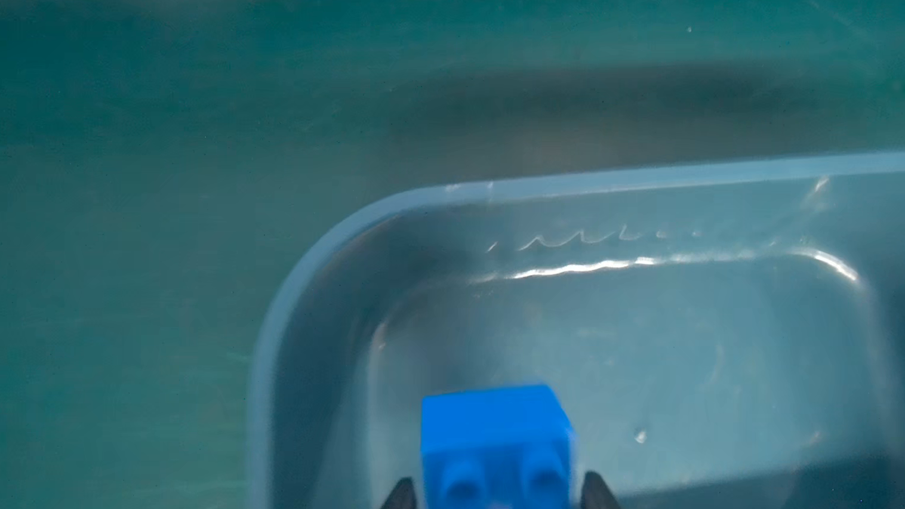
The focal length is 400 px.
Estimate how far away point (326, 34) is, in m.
0.18
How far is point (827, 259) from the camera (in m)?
0.17
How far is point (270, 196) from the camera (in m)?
0.17
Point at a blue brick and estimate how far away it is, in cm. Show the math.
Position in the image: (495, 445)
Endpoints: (422, 484), (572, 484)
Size in pixels = 572 - 422 = 150 px
True size ≈ 2.9 cm
Depth = focal length * true size / size in pixels = 400 * 2.9 / 150 = 7.7 cm
